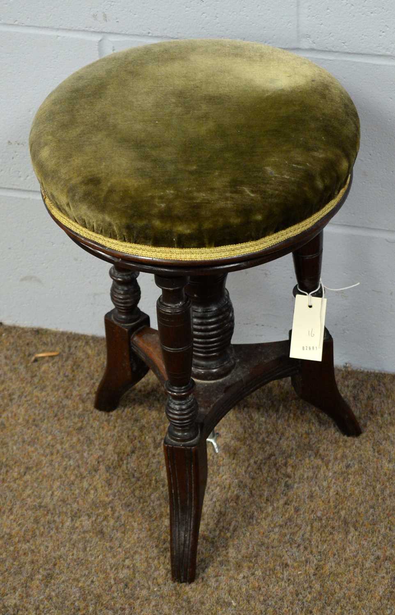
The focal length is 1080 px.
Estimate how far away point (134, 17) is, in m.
1.337
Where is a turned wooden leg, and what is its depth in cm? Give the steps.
Position in the image: (180, 428)
Opposite edges: (172, 278), (189, 580)
Span in pixels = sqrt((189 - 172)**2 + (580 - 278)**2) = 302 px
True span ~ 35.2 cm
Depth = focal length * true span / span in pixels = 1080 * 35.2 / 302 = 125.9 cm
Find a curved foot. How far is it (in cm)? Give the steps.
Position in the image: (185, 505)
Opposite edges: (183, 582), (187, 447)
Span in pixels = sqrt((187 - 183)**2 + (582 - 447)**2) = 135 px
True span ~ 16.2 cm
Depth = focal length * true span / span in pixels = 1080 * 16.2 / 135 = 129.6 cm
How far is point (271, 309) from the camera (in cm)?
157.4
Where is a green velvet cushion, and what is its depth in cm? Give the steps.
Position in the image: (195, 142)
Opposite edges: (33, 152), (358, 133)
Span in pixels = sqrt((358 - 33)**2 + (152 - 133)**2) = 326 px
True span ~ 32.7 cm
Depth = focal length * true span / span in pixels = 1080 * 32.7 / 326 = 108.3 cm
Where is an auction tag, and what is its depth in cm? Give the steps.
Position in the image: (308, 328)
Opposite edges: (306, 358), (311, 297)
Span in pixels = sqrt((311 - 306)**2 + (358 - 297)**2) = 61 px
True span ~ 7.4 cm
Depth = focal length * true span / span in pixels = 1080 * 7.4 / 61 = 131.0 cm
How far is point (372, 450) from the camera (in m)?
1.459
